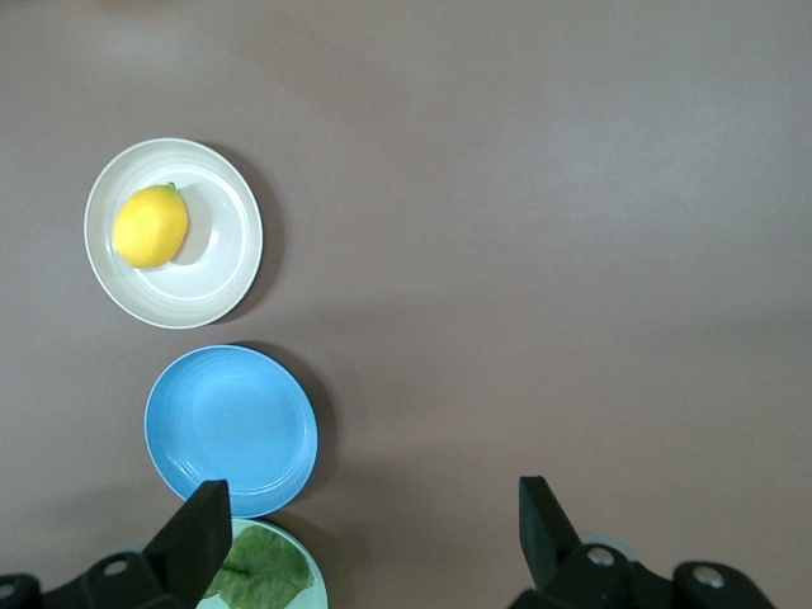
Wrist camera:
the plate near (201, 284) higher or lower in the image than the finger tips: higher
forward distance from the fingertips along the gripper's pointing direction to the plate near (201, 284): 37.5 cm
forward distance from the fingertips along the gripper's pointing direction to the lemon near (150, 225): 32.4 cm
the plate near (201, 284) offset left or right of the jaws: 21.1 cm left
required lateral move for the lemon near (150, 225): left
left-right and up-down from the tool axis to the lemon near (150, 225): 23.6 cm left, 10.2 cm up
